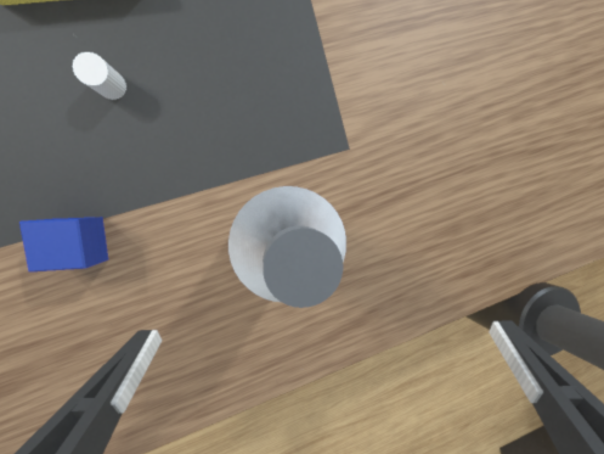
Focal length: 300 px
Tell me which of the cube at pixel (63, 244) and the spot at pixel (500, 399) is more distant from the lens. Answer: The spot at pixel (500, 399)
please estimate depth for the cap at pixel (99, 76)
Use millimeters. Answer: 246 mm
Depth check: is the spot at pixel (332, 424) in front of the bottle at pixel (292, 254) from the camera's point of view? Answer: No
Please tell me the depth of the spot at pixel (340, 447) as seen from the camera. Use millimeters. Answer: 1047 mm
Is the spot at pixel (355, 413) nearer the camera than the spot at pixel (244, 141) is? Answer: No
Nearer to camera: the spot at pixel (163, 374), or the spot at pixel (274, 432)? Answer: The spot at pixel (163, 374)
